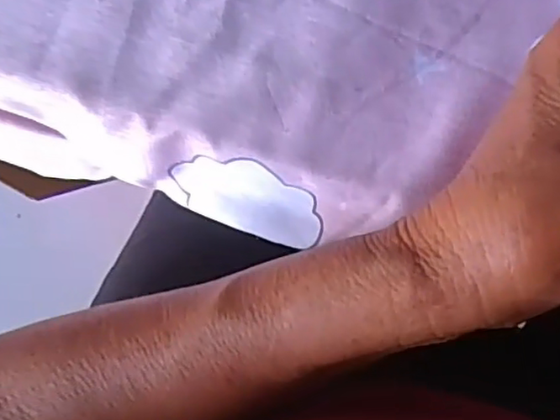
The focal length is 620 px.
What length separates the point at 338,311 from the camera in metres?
0.170

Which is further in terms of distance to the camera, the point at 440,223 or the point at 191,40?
the point at 191,40

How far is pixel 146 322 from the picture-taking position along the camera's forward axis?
0.649ft

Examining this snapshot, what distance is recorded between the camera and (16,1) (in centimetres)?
27.5

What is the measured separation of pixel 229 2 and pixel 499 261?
0.156 meters

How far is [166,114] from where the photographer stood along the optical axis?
0.253 meters

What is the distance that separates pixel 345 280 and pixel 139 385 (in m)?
0.072

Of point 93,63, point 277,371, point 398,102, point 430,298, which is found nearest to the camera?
point 430,298

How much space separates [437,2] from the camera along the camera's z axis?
0.232m

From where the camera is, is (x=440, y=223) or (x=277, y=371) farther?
(x=277, y=371)

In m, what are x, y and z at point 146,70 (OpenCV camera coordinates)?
(-0.049, -0.053, 0.256)

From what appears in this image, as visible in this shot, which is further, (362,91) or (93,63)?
(93,63)

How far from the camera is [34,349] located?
0.683 feet

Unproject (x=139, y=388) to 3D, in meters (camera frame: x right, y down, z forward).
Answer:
(-0.041, 0.054, 0.193)

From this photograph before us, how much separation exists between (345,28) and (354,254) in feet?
0.343

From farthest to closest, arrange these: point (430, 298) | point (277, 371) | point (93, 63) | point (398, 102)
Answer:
point (93, 63) → point (398, 102) → point (277, 371) → point (430, 298)

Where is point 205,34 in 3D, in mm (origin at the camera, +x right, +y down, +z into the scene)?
(-27, -67, 253)

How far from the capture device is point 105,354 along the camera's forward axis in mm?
199

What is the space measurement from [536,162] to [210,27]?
0.149 meters

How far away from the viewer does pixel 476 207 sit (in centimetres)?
15.4

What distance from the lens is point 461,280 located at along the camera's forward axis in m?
0.155

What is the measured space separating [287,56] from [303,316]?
111mm
